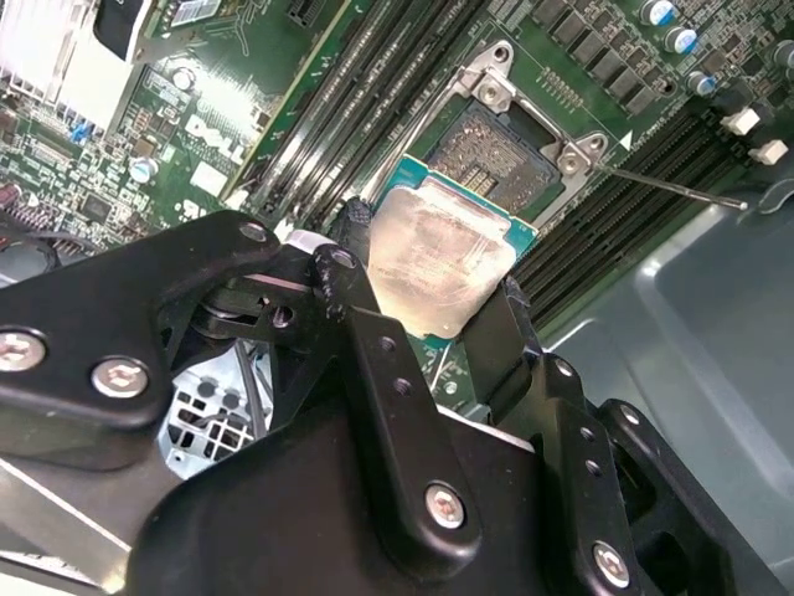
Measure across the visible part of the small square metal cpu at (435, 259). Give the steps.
Real size ≈ 4.1 cm
Edges: (373, 222), (491, 292)
Size in the image = √((491 - 373)² + (292 - 222)²) = 137 px
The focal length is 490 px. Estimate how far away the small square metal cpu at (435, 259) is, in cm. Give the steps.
Depth = focal length · real size / size in the image = 490 · 4.1 / 137 = 14.7 cm
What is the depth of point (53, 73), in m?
0.185
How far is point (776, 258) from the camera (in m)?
0.188
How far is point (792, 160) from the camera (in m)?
0.200
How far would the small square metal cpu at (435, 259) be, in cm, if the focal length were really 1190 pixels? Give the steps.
Depth = focal length · real size / size in the image = 1190 · 4.1 / 137 = 35.6 cm
